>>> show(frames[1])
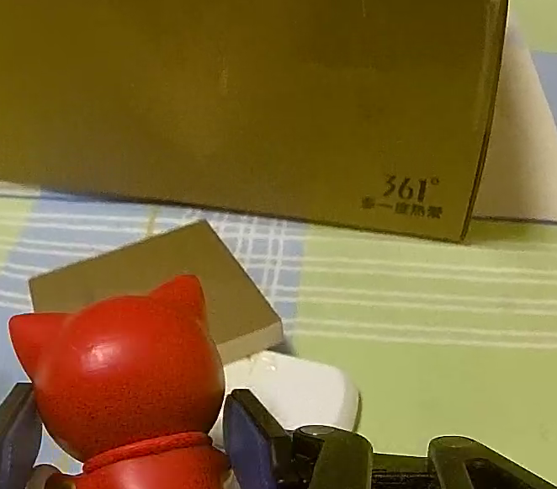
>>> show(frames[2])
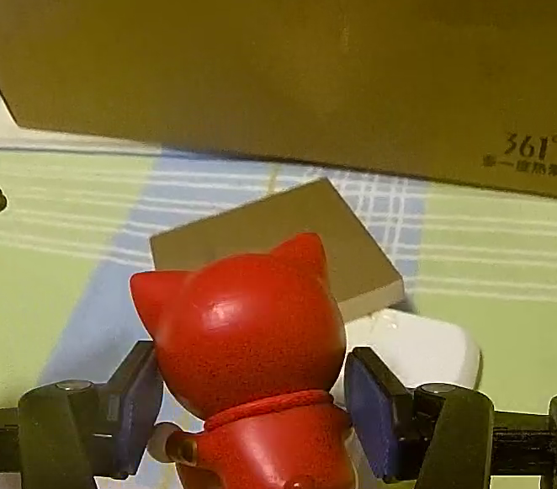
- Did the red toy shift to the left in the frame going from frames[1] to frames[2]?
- No.
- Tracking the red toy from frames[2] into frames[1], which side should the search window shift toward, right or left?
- Left.
